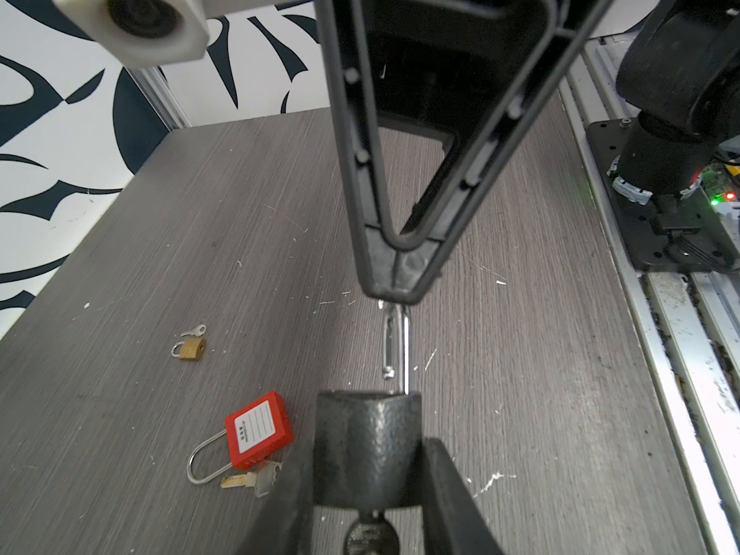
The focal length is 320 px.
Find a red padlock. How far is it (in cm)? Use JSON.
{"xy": [258, 430], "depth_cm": 25.6}
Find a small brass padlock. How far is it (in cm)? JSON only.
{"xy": [191, 348], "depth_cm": 33.2}
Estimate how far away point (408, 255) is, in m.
0.09
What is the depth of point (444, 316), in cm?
29.8
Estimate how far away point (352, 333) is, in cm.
31.0
